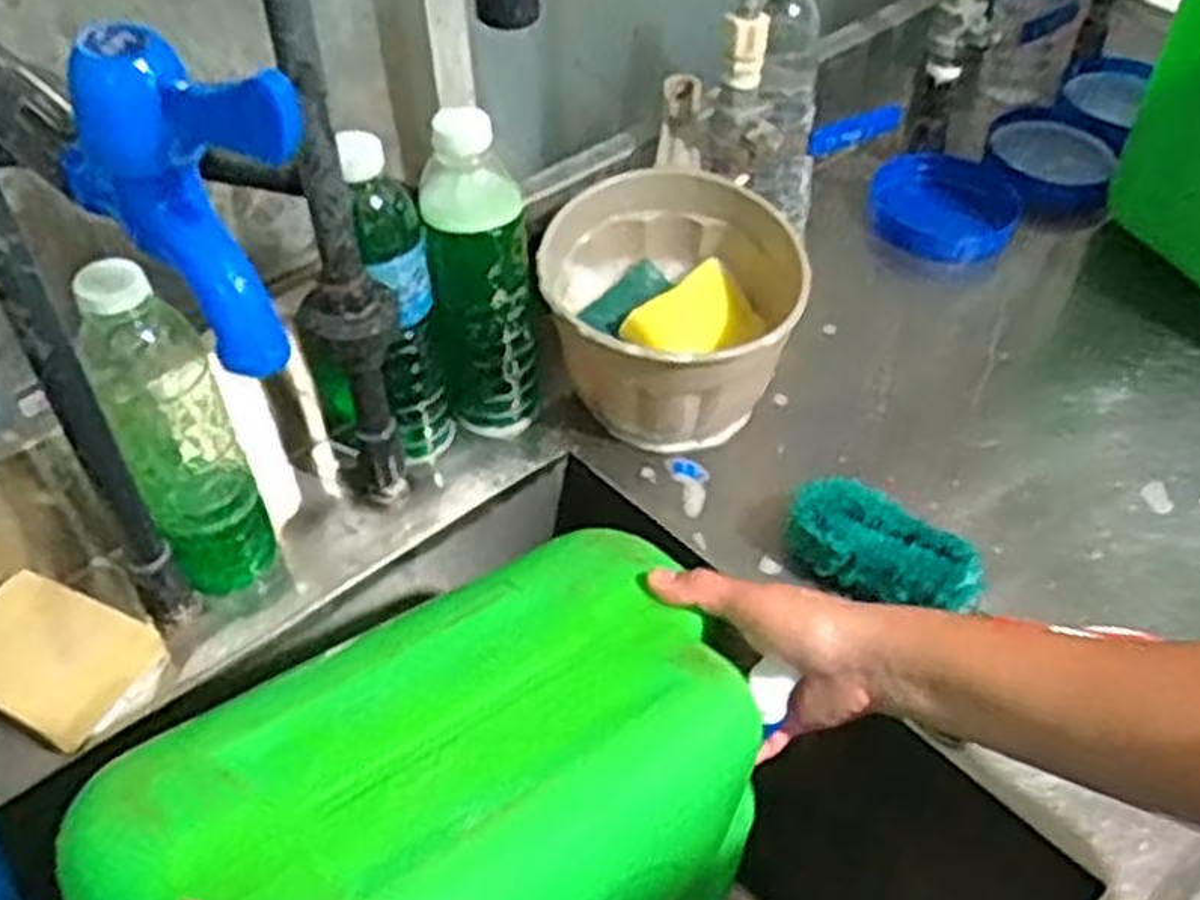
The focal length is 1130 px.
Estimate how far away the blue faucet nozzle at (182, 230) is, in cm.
29.6
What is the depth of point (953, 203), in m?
0.916
